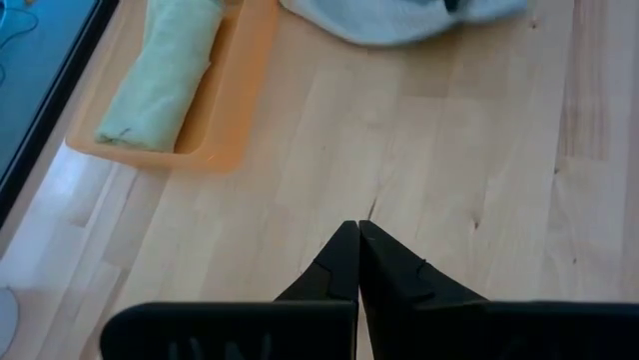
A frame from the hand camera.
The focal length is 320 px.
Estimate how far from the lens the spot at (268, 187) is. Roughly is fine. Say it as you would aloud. thirty-three centimetres
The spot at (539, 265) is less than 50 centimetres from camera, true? yes
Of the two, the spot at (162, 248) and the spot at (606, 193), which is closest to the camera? the spot at (606, 193)
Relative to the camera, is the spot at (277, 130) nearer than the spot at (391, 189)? no
